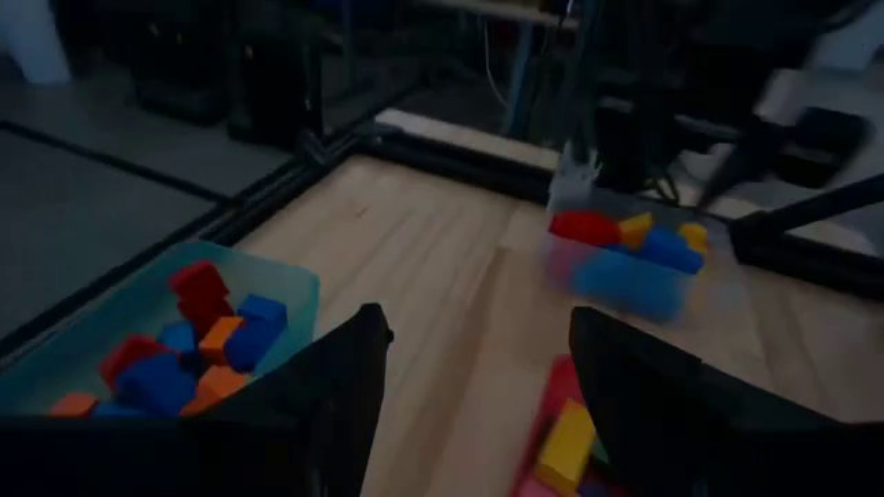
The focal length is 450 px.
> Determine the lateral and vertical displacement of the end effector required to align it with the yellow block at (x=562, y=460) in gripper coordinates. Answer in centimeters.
Right 6.0 cm, down 15.3 cm
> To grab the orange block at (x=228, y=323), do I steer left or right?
Left
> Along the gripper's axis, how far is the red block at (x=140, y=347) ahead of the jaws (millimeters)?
About 149 mm
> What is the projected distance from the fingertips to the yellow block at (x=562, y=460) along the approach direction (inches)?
About 4.4 in
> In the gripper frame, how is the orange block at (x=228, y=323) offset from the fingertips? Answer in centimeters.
Left 17.2 cm, down 10.7 cm, forward 19.6 cm
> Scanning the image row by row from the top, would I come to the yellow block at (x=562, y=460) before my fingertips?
No
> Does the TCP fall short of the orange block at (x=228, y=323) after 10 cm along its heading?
Yes
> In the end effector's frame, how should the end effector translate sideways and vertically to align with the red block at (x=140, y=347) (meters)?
Left 0.206 m, down 0.098 m
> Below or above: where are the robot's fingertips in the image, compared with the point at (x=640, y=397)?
Above
